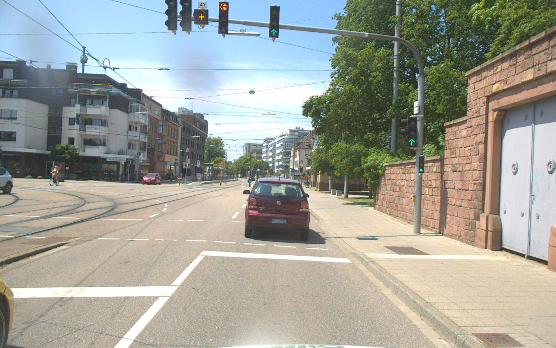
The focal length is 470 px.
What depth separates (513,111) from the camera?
32.2 ft

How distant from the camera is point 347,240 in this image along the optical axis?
38.9ft

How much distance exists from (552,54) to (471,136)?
340cm

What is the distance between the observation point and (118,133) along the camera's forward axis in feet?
229

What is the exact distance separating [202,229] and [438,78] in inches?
446

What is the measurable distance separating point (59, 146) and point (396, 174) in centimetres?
5751

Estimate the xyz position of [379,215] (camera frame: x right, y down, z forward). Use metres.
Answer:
(3.90, 1.67, 18.72)

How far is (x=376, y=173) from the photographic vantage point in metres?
20.8

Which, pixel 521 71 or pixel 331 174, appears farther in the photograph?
pixel 331 174

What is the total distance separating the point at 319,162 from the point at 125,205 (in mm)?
31497

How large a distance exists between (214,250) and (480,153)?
6.33m

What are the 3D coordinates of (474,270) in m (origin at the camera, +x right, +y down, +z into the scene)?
(3.06, 1.51, 7.47)

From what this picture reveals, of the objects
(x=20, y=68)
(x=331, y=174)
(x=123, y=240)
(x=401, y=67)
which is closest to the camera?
(x=123, y=240)

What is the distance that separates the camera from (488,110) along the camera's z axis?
1041 cm

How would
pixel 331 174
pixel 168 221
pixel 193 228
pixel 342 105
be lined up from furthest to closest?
1. pixel 331 174
2. pixel 342 105
3. pixel 168 221
4. pixel 193 228

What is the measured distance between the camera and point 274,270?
7.74 metres

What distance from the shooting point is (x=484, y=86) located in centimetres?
1060

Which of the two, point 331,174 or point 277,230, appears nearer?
point 277,230

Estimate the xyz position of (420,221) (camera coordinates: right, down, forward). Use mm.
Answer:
(3888, 1352, 13170)

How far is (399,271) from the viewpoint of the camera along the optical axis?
24.1 ft

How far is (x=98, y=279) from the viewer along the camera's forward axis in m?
6.72

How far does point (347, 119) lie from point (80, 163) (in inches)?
2143

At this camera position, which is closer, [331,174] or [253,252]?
[253,252]
